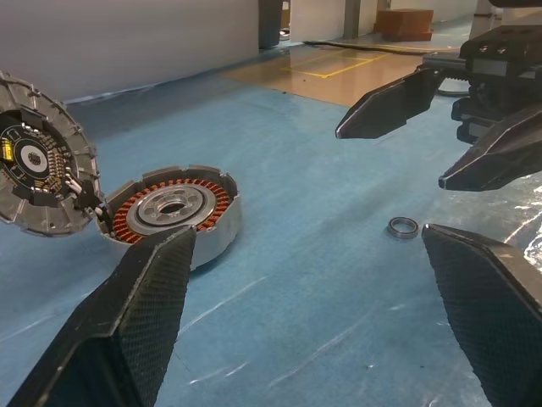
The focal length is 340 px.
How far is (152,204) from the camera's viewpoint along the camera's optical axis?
0.227m

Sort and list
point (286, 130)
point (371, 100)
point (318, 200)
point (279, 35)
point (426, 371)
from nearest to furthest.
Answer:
point (426, 371)
point (371, 100)
point (318, 200)
point (286, 130)
point (279, 35)

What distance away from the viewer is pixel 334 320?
17.0 centimetres

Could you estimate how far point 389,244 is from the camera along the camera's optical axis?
217 mm

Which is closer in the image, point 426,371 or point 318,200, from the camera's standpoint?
point 426,371

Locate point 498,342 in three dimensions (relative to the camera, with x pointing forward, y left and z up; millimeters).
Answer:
(69, -48, -28)

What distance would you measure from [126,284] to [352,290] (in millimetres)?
143

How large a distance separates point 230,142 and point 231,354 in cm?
26.3

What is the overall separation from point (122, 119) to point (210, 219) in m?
0.340

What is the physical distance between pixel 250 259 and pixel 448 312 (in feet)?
0.448

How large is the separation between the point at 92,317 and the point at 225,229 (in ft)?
0.497

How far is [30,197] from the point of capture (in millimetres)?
175

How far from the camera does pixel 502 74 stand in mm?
166

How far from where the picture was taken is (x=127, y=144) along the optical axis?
1.288 feet

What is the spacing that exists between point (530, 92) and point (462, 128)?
39 millimetres

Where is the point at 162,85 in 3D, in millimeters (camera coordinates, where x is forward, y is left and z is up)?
(634, 209, 235)

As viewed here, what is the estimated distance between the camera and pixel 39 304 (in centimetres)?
19.2

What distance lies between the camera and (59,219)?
18.9 cm

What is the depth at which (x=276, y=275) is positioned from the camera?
199mm

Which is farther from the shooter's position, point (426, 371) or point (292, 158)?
point (292, 158)

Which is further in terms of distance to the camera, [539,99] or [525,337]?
[539,99]

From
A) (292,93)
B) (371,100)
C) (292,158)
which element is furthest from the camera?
(292,93)

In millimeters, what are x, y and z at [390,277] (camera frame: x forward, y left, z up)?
(192, -69, -40)
